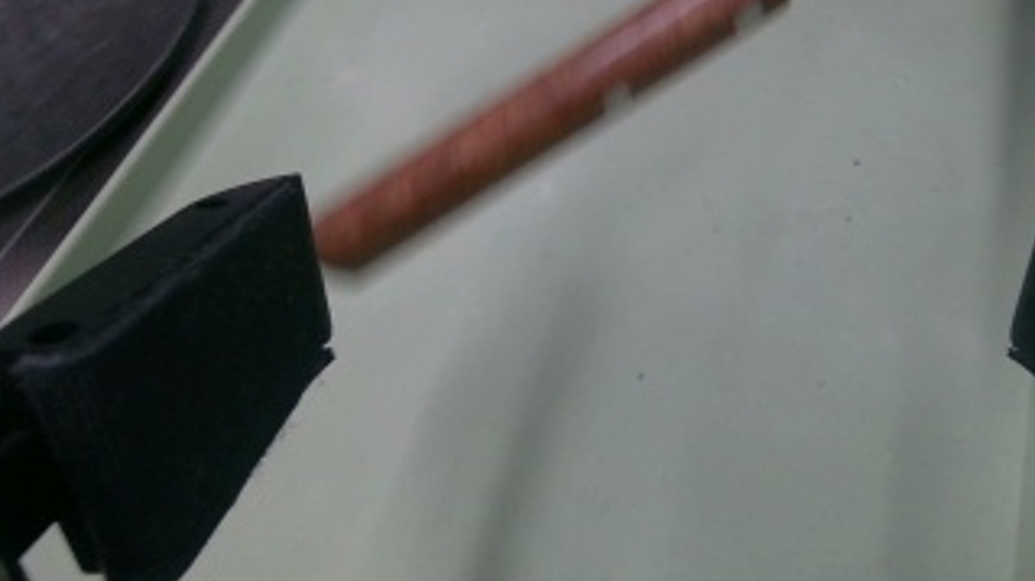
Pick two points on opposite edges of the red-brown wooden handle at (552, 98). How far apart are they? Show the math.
Actual size ≈ 1.1 cm
Edge pixels: (539, 76), (573, 131)
Apparent size = √((573 − 539)² + (131 − 76)²) = 65 px
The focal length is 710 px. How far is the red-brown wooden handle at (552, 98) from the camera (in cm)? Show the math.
Depth = focal length × actual size ÷ apparent size = 710 × 1.1 ÷ 65 = 12.0 cm
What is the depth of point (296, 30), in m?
0.221
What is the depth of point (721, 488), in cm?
18.2
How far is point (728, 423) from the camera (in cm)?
18.9
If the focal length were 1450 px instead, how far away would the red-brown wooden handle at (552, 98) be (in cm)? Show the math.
Depth = focal length × actual size ÷ apparent size = 1450 × 1.1 ÷ 65 = 24.5 cm
